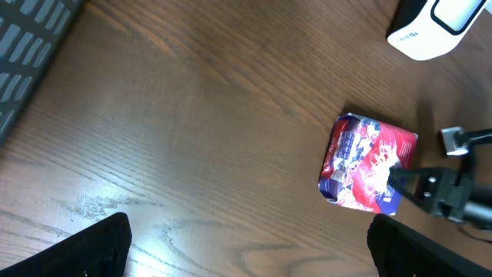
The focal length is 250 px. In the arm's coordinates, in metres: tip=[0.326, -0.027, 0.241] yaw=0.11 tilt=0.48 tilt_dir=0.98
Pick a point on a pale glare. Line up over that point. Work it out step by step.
Pale glare: pixel (115, 207)
Spot straight below the gripper: (186, 148)
Offset right in the image ≈ -0.087 m
Offset up in the image ≈ -0.072 m
Image right, in the arm's axes = (cos(yaw), sin(yaw)) = (cos(0.11), sin(0.11)) = (0.994, 0.110)
Image up, in the arm's axes = (-sin(yaw), cos(yaw)) = (-0.110, 0.994)
Move = offset right · image right + offset up · image up = -0.087 · (0.994, 0.110) + (-0.072) · (-0.110, 0.994) = (-0.079, -0.081) m
Goal = tip + move = (0.326, -0.027) + (-0.079, -0.081) = (0.247, -0.108) m
Length of the move = √((-0.079)² + (-0.081)²) = 0.113 m
Already lined up (within 0.02 m)? 0.113 ≥ 0.02, so no
